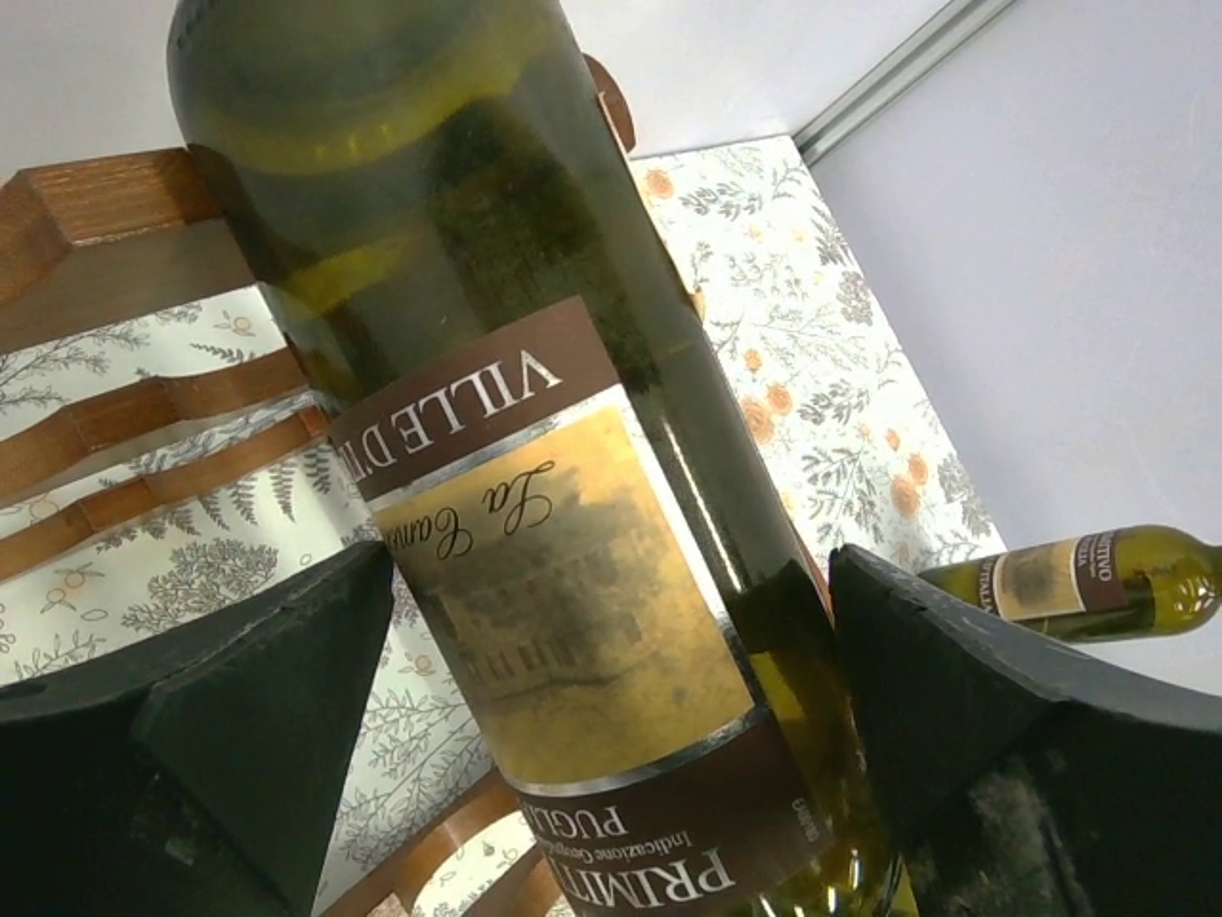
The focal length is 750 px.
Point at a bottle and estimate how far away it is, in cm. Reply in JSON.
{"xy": [413, 167], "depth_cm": 11.5}
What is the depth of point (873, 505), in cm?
64.2
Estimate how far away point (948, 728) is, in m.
0.095
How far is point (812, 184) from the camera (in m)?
0.739
